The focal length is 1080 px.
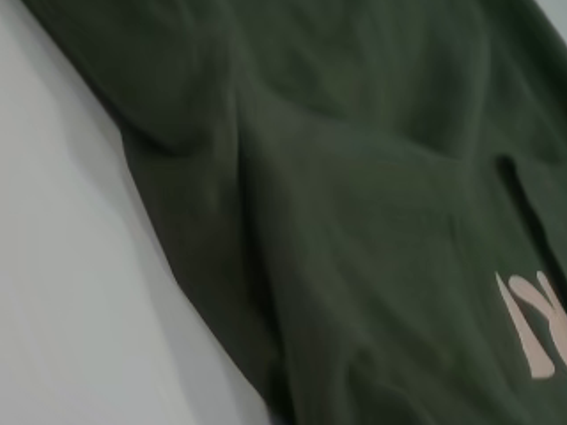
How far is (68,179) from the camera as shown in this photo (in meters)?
0.259

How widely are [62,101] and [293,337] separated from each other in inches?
3.37

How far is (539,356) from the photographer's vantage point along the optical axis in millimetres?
386

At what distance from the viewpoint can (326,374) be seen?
251mm

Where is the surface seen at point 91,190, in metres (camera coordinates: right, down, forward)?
(-0.047, -0.005, 0.263)

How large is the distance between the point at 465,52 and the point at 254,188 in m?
0.271

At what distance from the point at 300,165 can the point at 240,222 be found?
0.180 ft

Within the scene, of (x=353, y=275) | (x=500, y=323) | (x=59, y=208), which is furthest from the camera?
(x=500, y=323)

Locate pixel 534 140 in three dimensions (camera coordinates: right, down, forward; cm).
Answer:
(11.9, -3.4, 52.5)

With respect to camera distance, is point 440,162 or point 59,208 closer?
point 59,208

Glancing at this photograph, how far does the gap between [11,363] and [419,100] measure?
0.910ft

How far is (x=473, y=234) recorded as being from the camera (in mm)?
404

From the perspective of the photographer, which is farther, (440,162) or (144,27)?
(440,162)

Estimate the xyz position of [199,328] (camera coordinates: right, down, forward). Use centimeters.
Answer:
(-2.0, 2.8, 26.0)

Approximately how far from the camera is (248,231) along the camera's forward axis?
276mm

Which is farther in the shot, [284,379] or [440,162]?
[440,162]

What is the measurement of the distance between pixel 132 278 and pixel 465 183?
0.191 metres

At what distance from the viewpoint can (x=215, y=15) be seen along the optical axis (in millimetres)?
358

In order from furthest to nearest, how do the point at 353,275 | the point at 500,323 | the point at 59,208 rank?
the point at 500,323, the point at 353,275, the point at 59,208

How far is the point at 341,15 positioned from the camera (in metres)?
0.455

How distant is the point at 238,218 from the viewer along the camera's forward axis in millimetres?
275

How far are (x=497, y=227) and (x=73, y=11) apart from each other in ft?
0.690

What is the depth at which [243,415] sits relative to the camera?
9.92 inches
